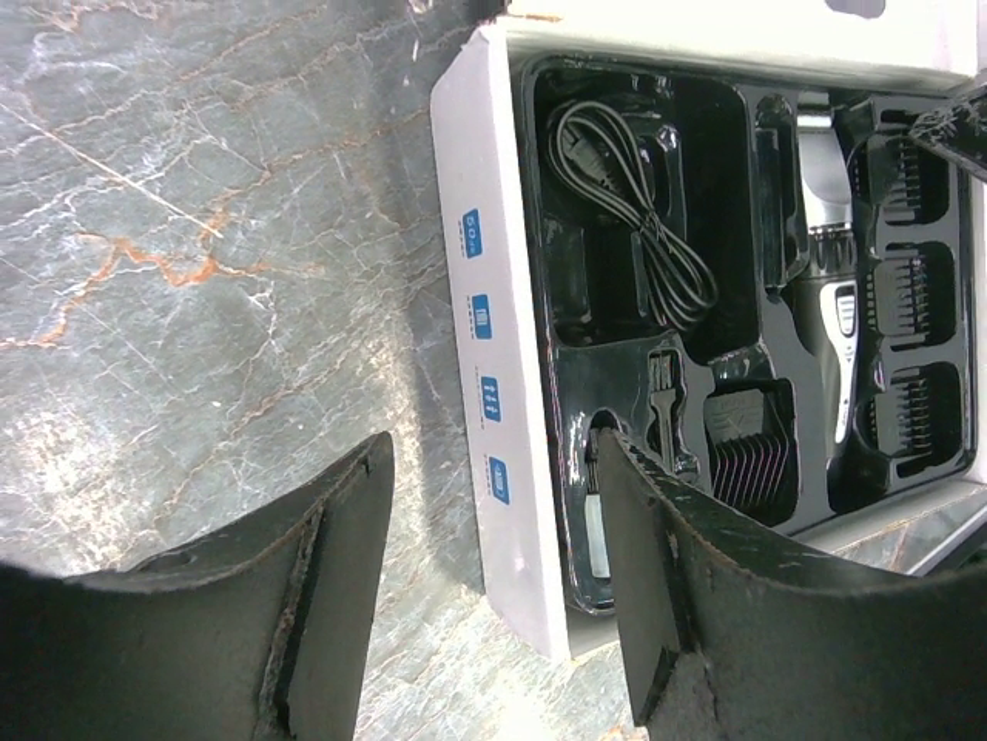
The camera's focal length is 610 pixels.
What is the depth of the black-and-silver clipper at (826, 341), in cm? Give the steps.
Actual size ≈ 16.4 cm
Opposite edges: (815, 112), (833, 479)
Size in the image = √((833 − 815)² + (479 − 112)²) = 367 px
Depth = focal length × actual size / size in the image = 610 × 16.4 / 367 = 27.3 cm
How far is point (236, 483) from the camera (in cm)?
21.0
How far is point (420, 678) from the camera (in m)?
0.24
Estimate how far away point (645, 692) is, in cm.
10.3
